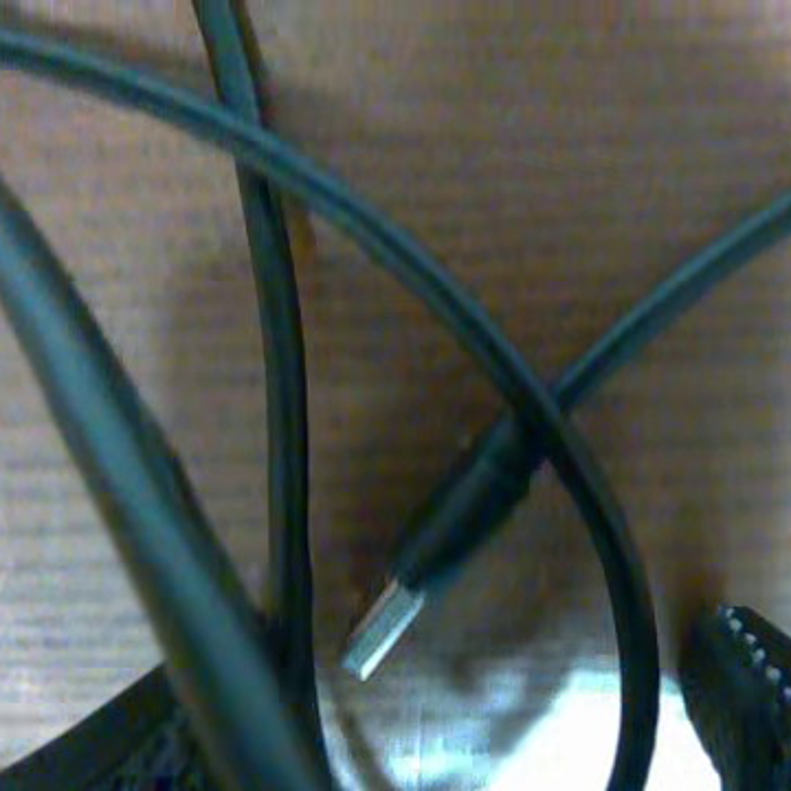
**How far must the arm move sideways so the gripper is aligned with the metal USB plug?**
From here, 13 mm to the left.

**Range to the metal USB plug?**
The camera is 97 mm from the metal USB plug.

